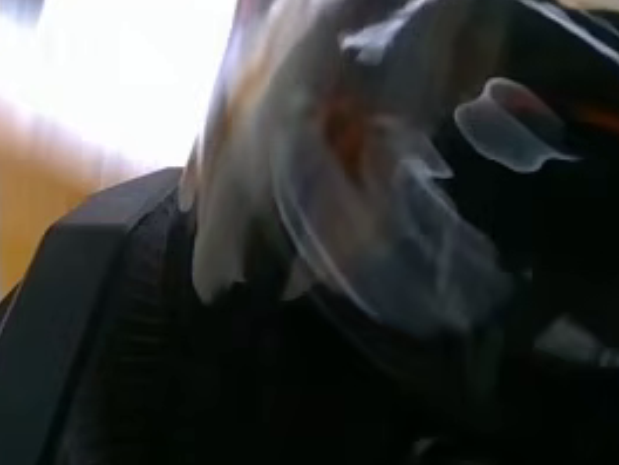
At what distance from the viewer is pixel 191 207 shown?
0.07 m

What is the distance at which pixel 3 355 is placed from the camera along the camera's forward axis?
0.219 feet

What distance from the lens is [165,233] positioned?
7.6 centimetres

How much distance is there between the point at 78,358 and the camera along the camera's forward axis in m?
0.07

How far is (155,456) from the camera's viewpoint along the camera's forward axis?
7.5cm

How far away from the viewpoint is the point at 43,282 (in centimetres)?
7.2
